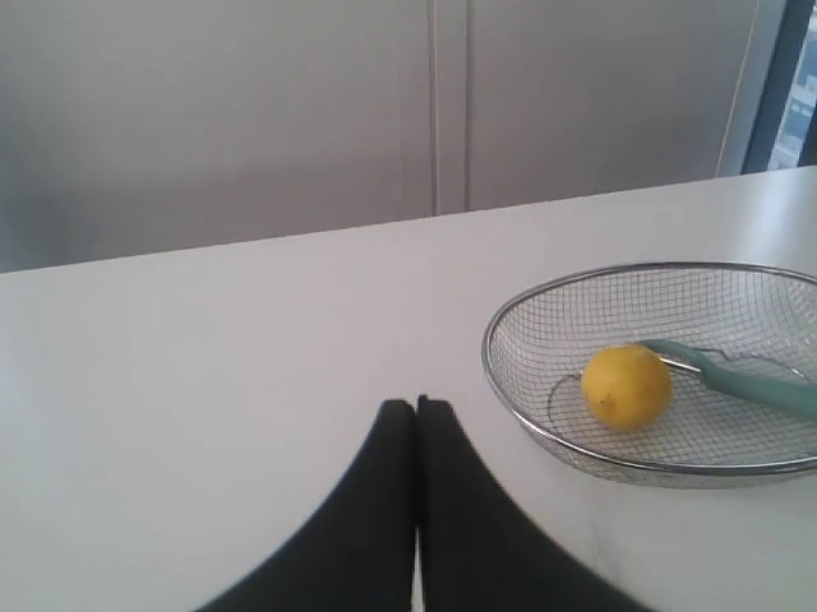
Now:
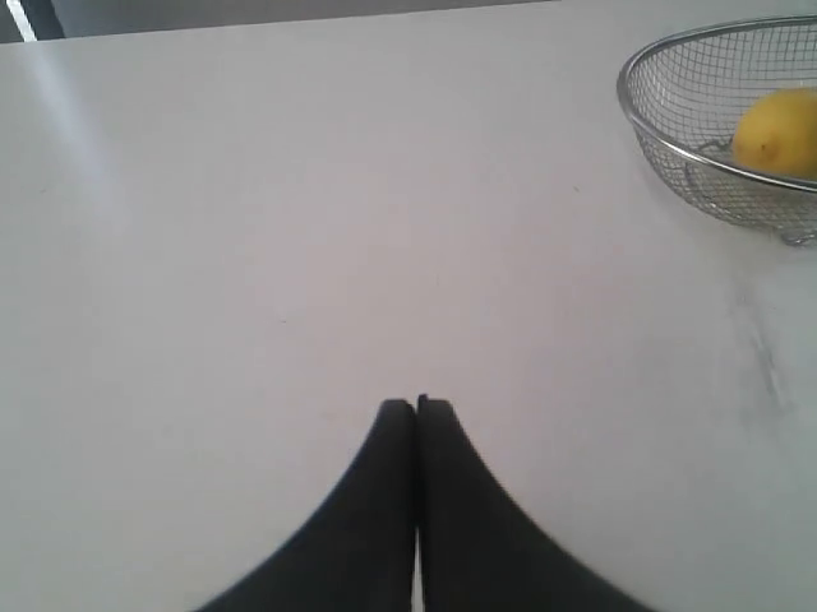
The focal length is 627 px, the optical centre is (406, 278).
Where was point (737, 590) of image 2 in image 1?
out of view
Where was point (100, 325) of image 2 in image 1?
out of view
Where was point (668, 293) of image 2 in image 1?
hidden
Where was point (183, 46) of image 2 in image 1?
[97, 285]
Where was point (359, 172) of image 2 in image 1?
[269, 436]
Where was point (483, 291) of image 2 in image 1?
hidden
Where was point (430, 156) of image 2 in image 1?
[334, 411]
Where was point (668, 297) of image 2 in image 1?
hidden
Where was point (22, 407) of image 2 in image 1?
out of view
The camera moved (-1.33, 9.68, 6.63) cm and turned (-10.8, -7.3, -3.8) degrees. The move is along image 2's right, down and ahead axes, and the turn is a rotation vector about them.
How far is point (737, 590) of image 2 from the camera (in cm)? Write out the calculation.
Match in image 1: out of view, so can't triangulate
Depth ≈ 21.0 cm
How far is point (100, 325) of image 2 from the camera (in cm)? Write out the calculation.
Match in image 1: out of view, so can't triangulate
Depth ≈ 33.0 cm
